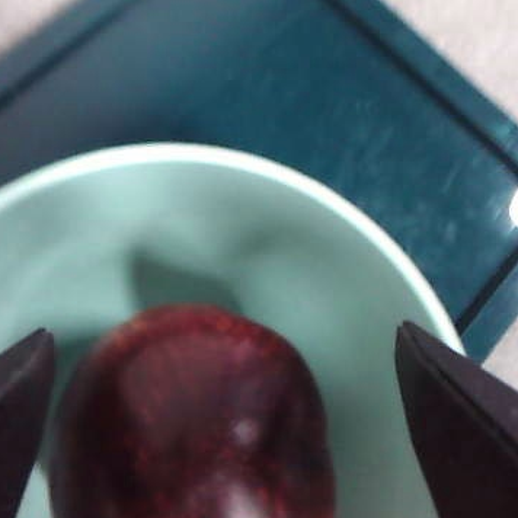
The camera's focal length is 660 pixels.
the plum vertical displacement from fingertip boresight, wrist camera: Down by 1.0cm.
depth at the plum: 11.7cm.
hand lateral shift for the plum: Left by 0.7cm.
